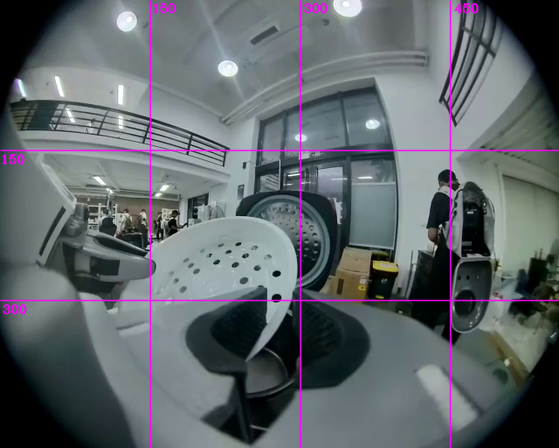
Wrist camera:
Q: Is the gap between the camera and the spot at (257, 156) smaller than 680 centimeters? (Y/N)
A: Y
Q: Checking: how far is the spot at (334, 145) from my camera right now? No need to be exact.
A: 253 centimeters
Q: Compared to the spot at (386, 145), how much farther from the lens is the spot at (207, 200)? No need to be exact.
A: 326 centimeters
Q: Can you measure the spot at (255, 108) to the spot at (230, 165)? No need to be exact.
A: 198 centimeters
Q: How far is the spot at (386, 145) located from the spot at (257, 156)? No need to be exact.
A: 332 centimeters
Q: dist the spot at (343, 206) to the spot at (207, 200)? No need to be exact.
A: 520 centimeters
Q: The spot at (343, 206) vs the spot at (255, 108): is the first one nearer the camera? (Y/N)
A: Y
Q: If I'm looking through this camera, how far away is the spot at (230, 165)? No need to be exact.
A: 403 centimeters
